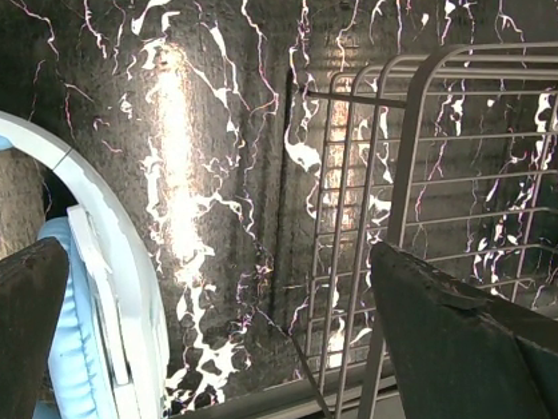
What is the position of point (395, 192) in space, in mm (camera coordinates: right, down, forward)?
(52, -8, 239)

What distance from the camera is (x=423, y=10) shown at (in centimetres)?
34.6

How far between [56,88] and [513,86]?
326mm

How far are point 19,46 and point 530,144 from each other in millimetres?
379

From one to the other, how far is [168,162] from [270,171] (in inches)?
2.65

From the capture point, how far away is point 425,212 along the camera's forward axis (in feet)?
1.324

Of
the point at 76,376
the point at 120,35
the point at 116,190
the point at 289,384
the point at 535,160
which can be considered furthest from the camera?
the point at 535,160

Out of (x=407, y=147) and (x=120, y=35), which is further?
(x=120, y=35)

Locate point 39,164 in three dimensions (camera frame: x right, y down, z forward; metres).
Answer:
(-0.130, -0.024, 0.270)

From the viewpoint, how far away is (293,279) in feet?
1.209

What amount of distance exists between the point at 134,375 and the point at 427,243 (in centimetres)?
26.4

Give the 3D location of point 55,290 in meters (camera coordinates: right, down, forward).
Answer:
(-0.059, 0.022, 0.134)

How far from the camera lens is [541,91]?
38.7 cm

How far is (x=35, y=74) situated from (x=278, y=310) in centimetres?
22.1

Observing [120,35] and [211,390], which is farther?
[211,390]

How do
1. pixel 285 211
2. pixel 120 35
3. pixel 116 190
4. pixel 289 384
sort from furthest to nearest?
pixel 289 384
pixel 285 211
pixel 116 190
pixel 120 35

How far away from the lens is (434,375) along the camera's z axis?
0.112m

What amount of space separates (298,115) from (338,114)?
1.15 inches

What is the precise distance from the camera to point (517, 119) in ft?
1.363

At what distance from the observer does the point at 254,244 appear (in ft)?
1.134

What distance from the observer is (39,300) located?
122mm

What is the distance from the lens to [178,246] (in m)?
0.321

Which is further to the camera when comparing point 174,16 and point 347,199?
point 347,199
